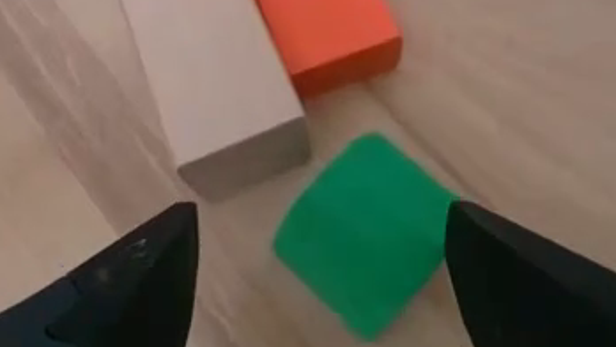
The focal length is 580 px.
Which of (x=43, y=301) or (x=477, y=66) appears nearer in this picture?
(x=43, y=301)

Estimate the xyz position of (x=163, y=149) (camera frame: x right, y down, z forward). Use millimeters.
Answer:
(-37, -6, 146)

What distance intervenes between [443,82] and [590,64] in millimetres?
35

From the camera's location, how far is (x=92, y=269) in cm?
7.6

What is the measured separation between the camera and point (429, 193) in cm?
11.8

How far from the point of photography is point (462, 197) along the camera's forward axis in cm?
13.5

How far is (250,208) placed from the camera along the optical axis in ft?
0.457

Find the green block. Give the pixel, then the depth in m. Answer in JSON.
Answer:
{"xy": [363, 236], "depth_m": 0.114}

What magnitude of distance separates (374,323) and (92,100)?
0.094m

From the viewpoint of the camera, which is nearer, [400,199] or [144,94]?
[400,199]

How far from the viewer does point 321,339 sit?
0.424 ft

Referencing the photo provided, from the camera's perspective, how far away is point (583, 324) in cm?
7.1

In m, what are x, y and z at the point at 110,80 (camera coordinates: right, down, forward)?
(-0.054, -0.026, 0.153)

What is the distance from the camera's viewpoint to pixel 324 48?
131 mm

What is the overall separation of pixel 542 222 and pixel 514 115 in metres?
0.026

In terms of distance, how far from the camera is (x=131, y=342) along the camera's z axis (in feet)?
0.230

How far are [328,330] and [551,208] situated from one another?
57 millimetres

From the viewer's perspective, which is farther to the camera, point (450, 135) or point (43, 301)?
point (450, 135)
